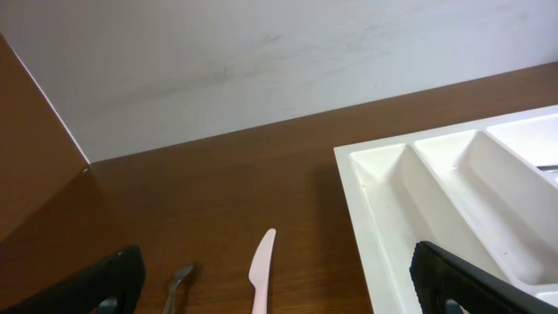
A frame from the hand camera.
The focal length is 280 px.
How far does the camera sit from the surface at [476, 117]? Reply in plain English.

Close to 44.2 centimeters.

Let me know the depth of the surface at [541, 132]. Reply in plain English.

I'd estimate 33.2 centimeters.

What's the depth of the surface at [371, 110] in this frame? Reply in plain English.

Depth: 55.5 centimeters.

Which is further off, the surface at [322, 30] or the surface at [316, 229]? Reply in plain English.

The surface at [322, 30] is farther.

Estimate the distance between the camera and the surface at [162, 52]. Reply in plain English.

Maybe 54.6 centimeters.

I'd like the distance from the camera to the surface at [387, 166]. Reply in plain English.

The depth is 36.2 centimeters.

